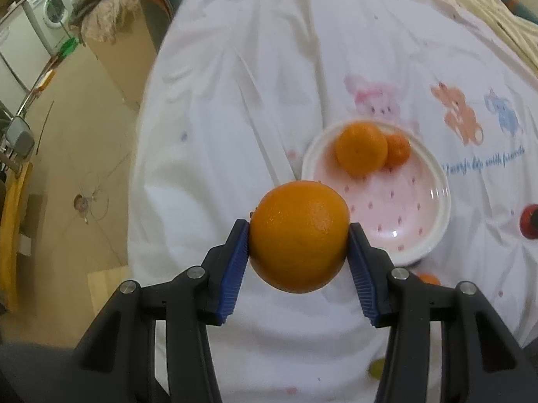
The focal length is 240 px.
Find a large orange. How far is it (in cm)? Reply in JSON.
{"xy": [299, 225], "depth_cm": 10.2}
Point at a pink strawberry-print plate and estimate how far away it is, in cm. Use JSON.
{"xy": [402, 206], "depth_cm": 28.7}
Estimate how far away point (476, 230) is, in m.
0.267
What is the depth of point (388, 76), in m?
0.382
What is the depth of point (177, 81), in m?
0.316
